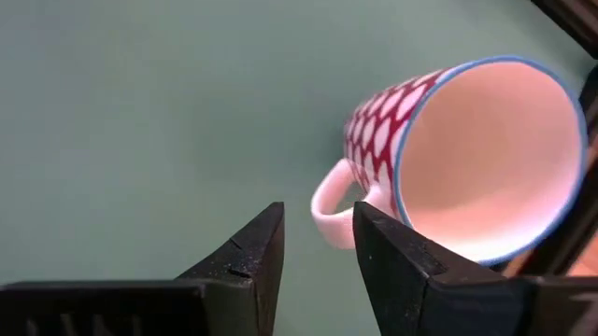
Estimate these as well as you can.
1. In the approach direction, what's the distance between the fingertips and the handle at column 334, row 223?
About 2.5 cm.
